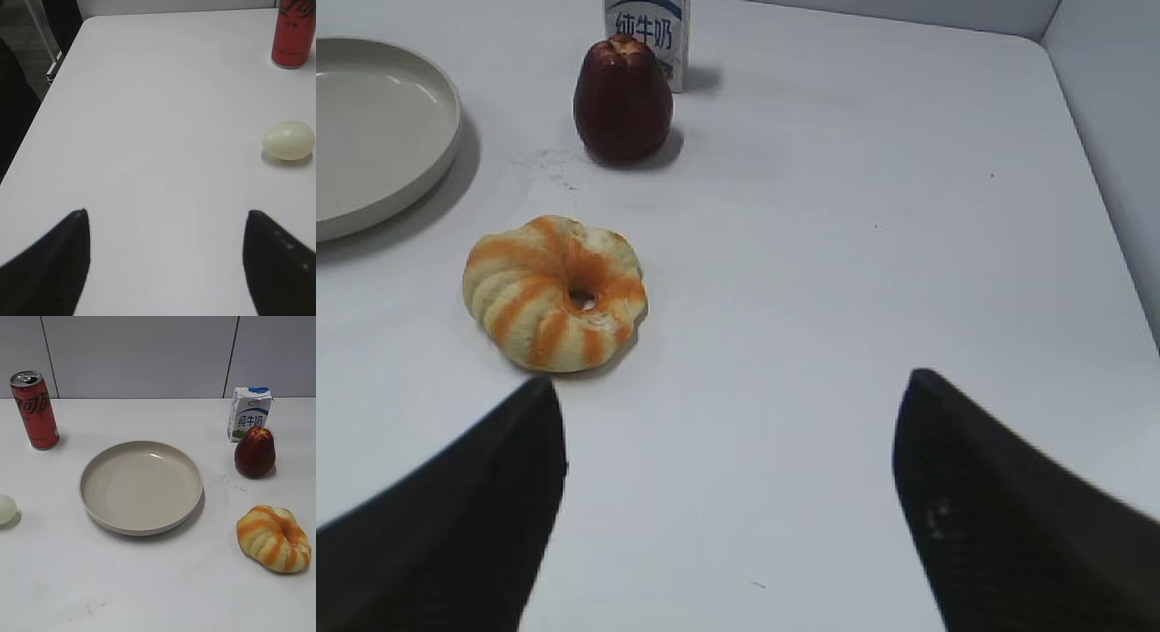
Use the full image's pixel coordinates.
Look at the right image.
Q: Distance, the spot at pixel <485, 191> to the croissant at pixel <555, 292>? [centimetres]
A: about 16.9 cm
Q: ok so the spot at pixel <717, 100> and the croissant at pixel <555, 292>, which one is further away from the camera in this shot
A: the spot at pixel <717, 100>
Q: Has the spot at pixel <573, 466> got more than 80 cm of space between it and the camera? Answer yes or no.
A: no
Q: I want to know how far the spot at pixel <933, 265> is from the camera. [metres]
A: about 0.463 m
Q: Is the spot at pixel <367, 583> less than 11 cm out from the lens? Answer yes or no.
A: yes
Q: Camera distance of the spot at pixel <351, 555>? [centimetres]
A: about 6.8 cm
